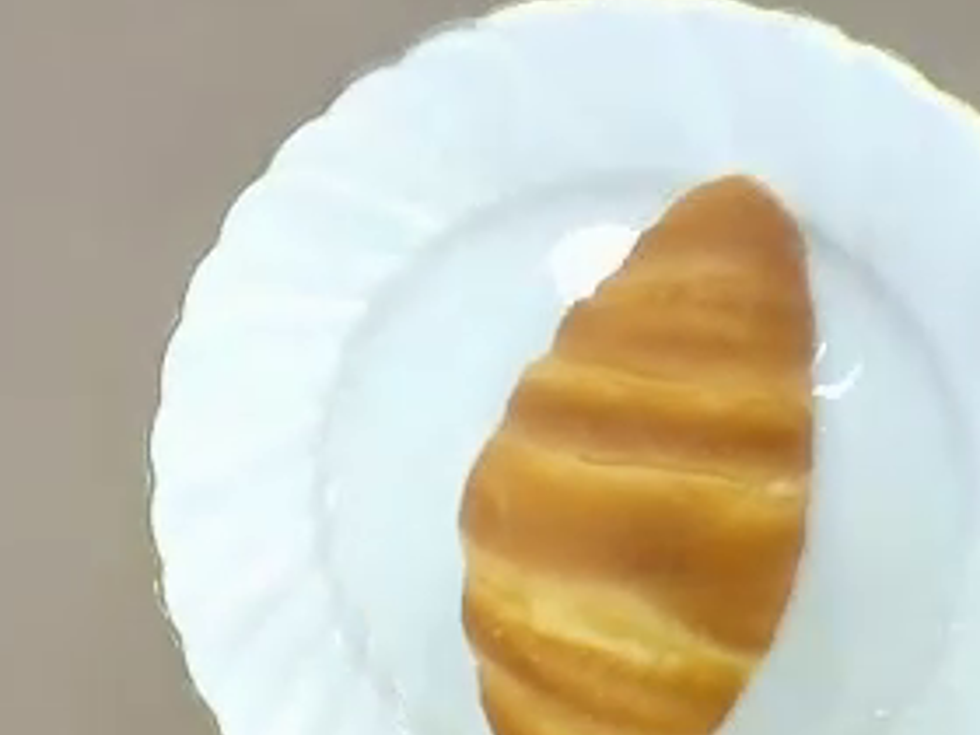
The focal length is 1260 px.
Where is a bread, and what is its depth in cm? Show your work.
Position in the image: (642, 502)
Opposite edges: (493, 428), (792, 588)
Span in the image = √((792 - 493)² + (588 - 428)²) = 339 px
Real span ≈ 6.7 cm
Depth = focal length × real span / span in the image = 1260 × 6.7 / 339 = 24.9 cm
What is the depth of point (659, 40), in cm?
24.8
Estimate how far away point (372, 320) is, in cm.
27.4
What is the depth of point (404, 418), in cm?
27.9
